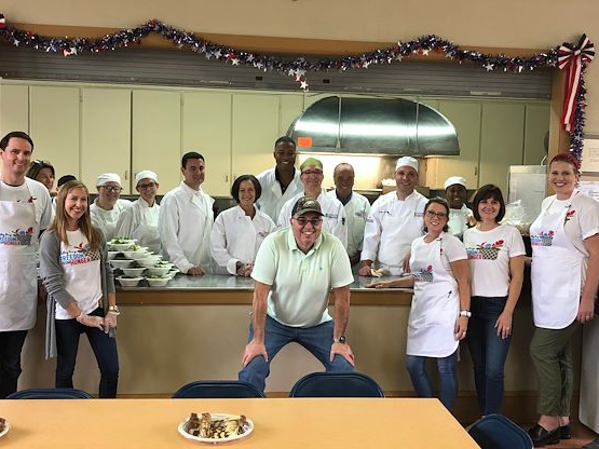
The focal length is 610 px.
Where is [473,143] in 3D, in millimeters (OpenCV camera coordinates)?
(2054, -963, 7197)

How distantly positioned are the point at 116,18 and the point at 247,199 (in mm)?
1420

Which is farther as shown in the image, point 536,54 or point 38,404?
point 536,54

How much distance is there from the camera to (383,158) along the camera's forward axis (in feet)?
23.1

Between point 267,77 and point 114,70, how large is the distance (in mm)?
979

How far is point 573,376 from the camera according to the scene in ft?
13.0

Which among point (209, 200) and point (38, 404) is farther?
point (209, 200)

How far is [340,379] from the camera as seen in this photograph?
8.30ft

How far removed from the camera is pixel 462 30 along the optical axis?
4.02 meters

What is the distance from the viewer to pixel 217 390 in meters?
2.41

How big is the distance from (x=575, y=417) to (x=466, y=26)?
8.81 ft

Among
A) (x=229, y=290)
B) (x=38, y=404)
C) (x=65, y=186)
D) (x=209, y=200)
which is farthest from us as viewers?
(x=209, y=200)

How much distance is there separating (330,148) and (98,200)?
2.66 m

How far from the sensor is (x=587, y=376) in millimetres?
3918

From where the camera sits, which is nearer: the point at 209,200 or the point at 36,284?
the point at 36,284

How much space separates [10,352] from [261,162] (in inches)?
159

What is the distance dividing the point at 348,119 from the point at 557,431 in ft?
12.7

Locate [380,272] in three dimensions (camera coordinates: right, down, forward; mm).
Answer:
(555, 329, 4193)

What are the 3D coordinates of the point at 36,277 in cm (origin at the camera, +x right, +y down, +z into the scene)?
(-148, 30, 351)

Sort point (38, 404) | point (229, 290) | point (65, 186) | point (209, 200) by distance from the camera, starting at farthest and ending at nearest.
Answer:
point (209, 200) → point (229, 290) → point (65, 186) → point (38, 404)

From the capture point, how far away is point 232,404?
2201 millimetres

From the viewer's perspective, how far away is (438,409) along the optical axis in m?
2.17

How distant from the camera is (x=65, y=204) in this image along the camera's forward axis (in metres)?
3.25
